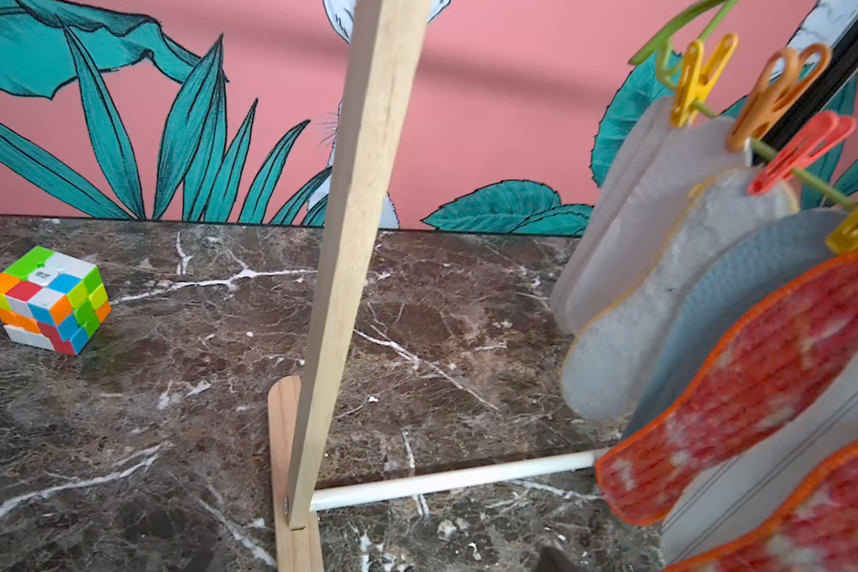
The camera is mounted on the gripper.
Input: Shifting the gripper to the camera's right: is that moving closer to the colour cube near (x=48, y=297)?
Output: no
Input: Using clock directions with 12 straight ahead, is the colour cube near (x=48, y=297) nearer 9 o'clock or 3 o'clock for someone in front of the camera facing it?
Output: 3 o'clock
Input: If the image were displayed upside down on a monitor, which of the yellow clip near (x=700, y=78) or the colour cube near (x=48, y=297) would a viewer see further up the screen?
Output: the colour cube
